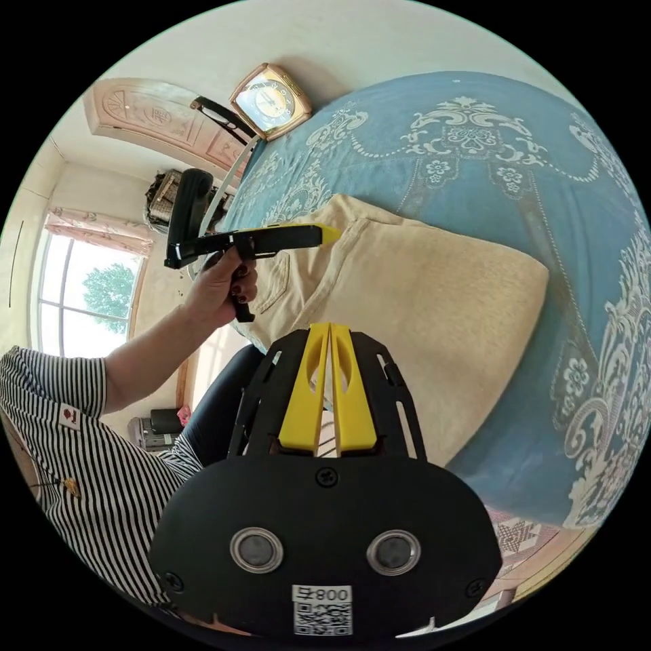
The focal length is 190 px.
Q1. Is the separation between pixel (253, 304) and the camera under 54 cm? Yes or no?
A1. Yes

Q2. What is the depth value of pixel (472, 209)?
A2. Roughly 16.2 cm from the viewpoint.

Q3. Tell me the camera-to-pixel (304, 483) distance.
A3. Roughly 4.3 cm from the viewpoint.

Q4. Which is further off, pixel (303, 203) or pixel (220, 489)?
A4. Pixel (303, 203) is the farther one.

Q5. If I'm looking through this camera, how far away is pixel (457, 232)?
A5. I'd estimate 17.5 cm.

